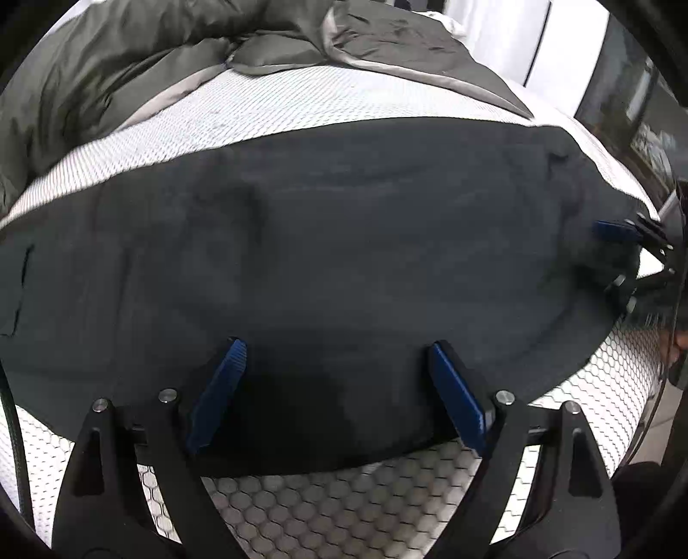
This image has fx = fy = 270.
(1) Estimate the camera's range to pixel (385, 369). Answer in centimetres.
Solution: 11.6 centimetres
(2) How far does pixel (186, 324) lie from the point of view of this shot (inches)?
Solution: 4.9 inches
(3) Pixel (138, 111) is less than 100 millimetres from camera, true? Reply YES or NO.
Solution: NO
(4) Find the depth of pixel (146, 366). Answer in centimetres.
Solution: 11.0 centimetres
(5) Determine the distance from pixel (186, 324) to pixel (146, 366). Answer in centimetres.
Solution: 3.5 centimetres
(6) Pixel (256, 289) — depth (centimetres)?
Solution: 13.7 centimetres
